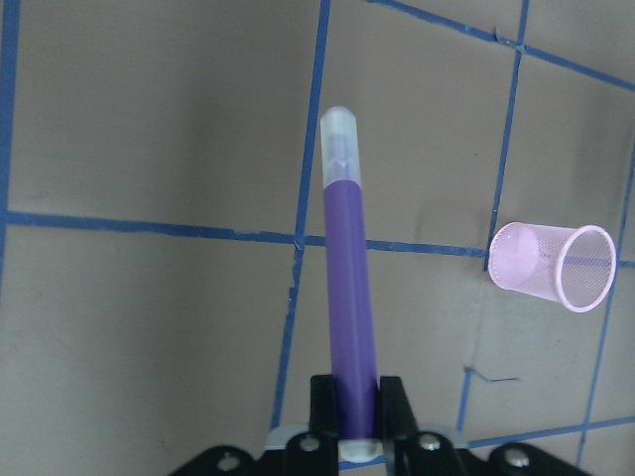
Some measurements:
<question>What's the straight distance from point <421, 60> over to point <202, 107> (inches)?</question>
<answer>9.1</answer>
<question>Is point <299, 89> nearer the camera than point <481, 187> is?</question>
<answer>Yep</answer>
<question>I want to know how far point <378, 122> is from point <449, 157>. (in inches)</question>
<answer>3.8</answer>
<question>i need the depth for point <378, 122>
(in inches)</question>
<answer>18.1</answer>
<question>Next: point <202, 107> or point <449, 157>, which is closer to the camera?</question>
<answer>point <202, 107></answer>
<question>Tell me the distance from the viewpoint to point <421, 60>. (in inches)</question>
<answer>18.6</answer>
